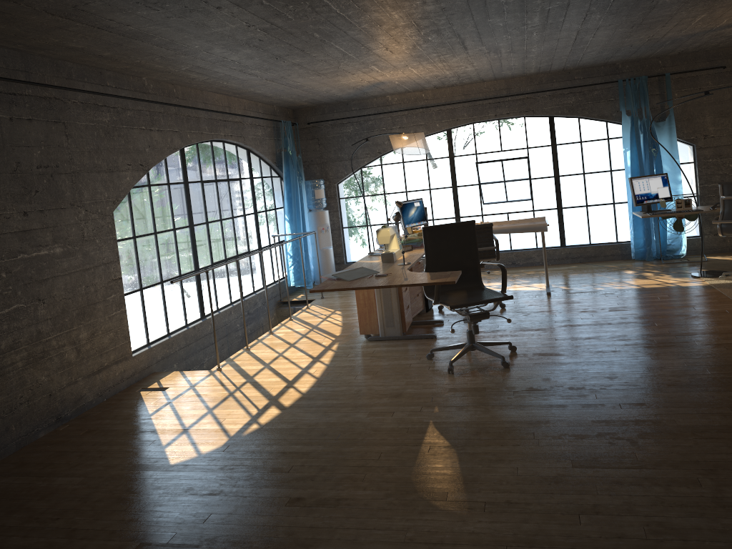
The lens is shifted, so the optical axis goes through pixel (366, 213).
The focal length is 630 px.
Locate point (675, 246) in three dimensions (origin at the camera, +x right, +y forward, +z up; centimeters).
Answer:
(385, 786, -41)

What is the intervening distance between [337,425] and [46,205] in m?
2.47

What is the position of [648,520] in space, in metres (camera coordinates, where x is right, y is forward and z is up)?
(1.09, 2.44, -1.19)

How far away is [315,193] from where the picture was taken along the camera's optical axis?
880 centimetres

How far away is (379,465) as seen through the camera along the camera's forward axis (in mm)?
3146

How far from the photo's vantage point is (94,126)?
15.9 ft

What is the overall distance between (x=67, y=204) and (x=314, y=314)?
3120 mm

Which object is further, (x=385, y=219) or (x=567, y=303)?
(x=385, y=219)

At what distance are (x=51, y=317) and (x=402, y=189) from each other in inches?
805

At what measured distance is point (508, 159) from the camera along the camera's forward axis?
8195mm

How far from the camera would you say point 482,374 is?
4.33 metres

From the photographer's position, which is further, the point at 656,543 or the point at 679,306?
the point at 679,306

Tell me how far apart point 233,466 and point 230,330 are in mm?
3440

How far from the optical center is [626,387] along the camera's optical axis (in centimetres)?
382

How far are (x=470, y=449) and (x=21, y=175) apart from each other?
128 inches

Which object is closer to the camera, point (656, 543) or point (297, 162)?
point (656, 543)

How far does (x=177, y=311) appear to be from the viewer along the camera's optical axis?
20.0 m

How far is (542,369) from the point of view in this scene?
4.30m

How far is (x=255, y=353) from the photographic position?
219 inches

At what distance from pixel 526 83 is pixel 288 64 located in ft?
12.6

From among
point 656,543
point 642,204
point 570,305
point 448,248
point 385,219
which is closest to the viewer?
point 656,543

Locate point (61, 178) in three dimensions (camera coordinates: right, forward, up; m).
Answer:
(-2.16, 4.46, 0.25)

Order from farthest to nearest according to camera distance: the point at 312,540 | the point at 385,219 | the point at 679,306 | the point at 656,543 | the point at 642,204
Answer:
the point at 385,219, the point at 642,204, the point at 679,306, the point at 312,540, the point at 656,543
